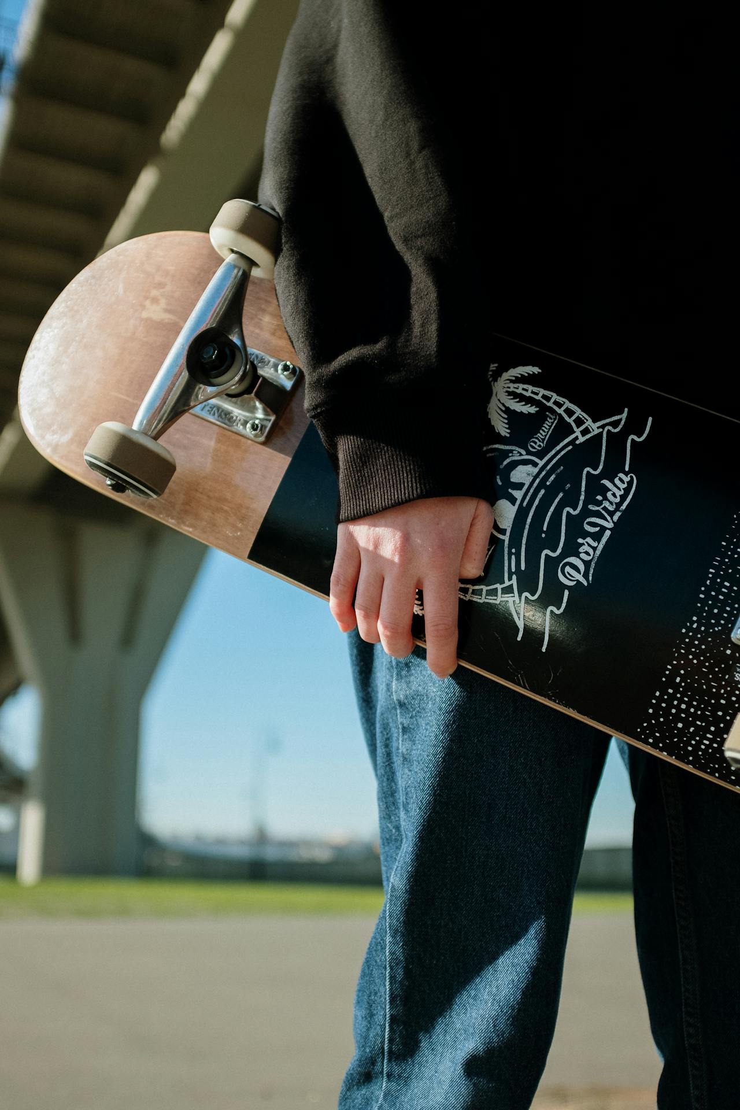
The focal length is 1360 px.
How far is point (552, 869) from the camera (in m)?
0.78
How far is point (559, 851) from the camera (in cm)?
78.4
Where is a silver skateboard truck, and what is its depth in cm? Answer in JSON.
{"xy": [204, 364], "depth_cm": 86.2}
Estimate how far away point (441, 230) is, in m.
0.79
